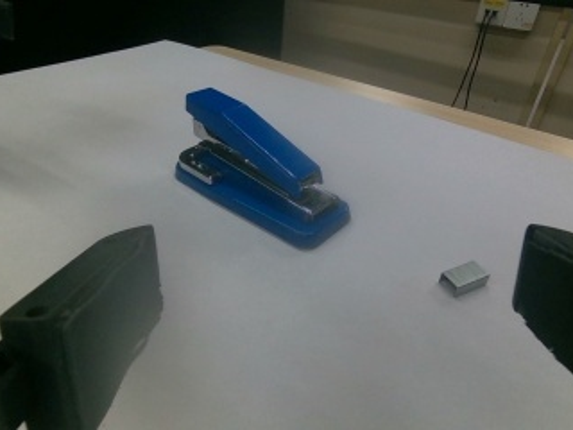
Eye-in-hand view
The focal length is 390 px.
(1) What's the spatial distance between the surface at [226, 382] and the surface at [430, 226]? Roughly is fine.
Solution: 0.16 m
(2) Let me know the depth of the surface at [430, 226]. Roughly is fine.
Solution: 0.25 m
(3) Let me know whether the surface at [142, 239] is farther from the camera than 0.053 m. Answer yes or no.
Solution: Yes
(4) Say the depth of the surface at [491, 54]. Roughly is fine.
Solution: 1.27 m
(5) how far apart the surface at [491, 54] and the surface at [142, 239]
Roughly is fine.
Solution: 1.49 m
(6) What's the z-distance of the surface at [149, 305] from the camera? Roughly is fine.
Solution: 0.08 m
